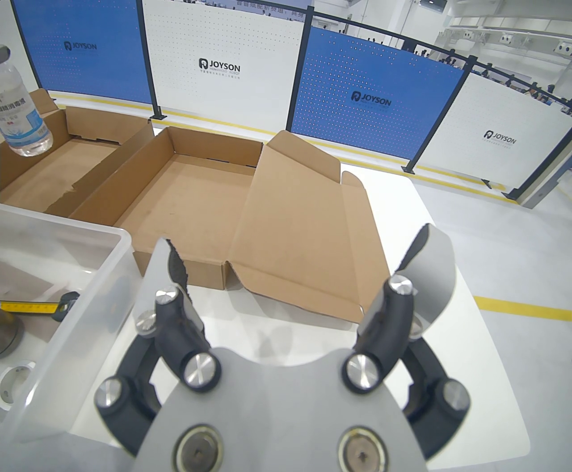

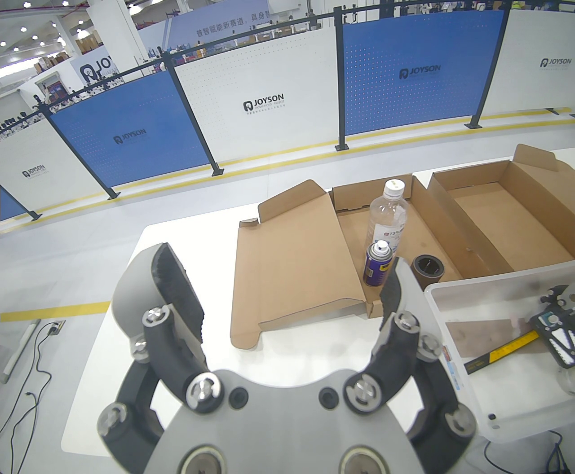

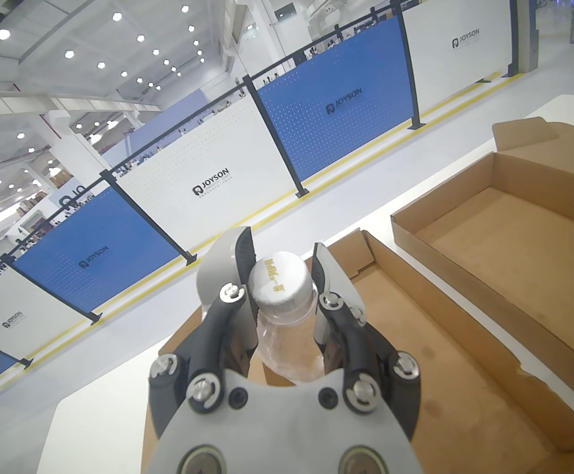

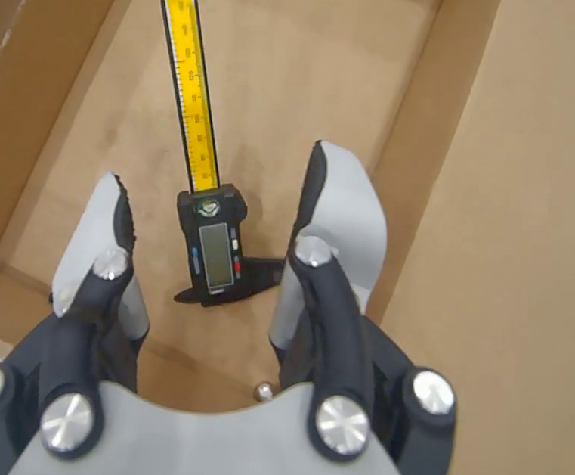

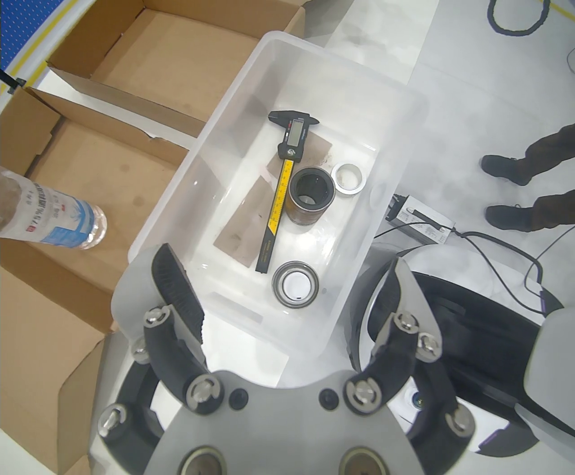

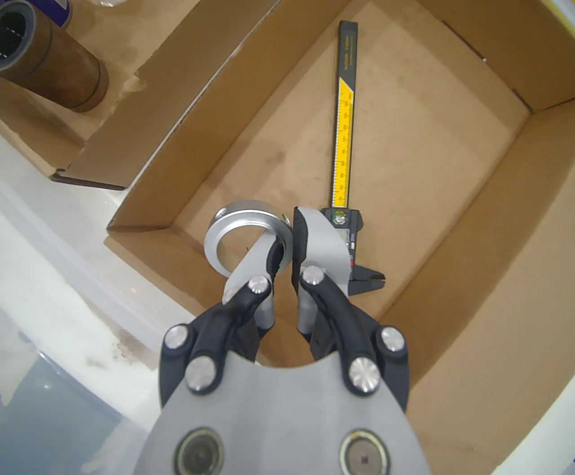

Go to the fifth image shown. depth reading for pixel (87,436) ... 0.8 feet.
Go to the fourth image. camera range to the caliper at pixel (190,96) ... 0.5 feet.
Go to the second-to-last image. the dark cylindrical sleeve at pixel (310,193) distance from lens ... 0.9 feet.
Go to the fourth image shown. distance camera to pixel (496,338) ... 0.7 feet.
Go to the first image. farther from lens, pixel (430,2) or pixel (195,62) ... Pixel (430,2).
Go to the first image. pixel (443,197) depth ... 6.9 feet.
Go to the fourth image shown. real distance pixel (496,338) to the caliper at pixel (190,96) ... 0.6 feet.
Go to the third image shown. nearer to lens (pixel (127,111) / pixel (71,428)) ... Pixel (71,428).
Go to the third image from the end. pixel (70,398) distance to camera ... 0.2 feet.
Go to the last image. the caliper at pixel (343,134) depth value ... 0.6 feet.
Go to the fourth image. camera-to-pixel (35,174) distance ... 0.7 feet.
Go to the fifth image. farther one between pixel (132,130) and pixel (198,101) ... Pixel (198,101).
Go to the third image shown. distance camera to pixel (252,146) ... 6.7 feet.
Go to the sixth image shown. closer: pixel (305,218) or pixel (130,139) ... Pixel (305,218).
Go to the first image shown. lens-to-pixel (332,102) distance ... 7.0 feet.
